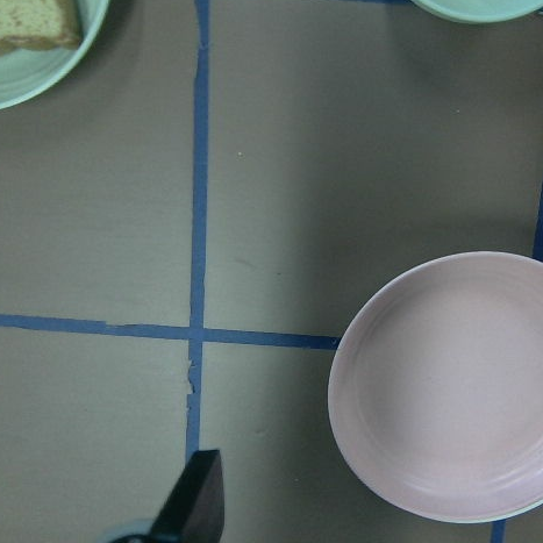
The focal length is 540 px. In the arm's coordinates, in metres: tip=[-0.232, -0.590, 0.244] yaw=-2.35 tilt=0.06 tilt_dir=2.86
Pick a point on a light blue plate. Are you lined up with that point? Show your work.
Light blue plate: pixel (1, 83)
Spot straight below the gripper: (348, 290)
Error right in the picture ≈ -0.235 m
Error up in the picture ≈ 0.149 m
Picture right, in the arm's axes = (cos(yaw), sin(yaw)) = (cos(-2.35), sin(-2.35)) = (-0.703, -0.711)
Picture up, in the arm's axes = (-sin(yaw), cos(yaw)) = (0.711, -0.703)
Move = error right · picture right + error up · picture up = -0.235 · (-0.703, -0.711) + 0.149 · (0.711, -0.703) = (0.271, 0.062) m
New position = tip + move = (-0.232, -0.590) + (0.271, 0.062) = (0.039, -0.528) m
Distance to move = √(0.271² + 0.062²) = 0.278 m
Lined up (within 0.02 m)? 0.278 ≥ 0.02, so no
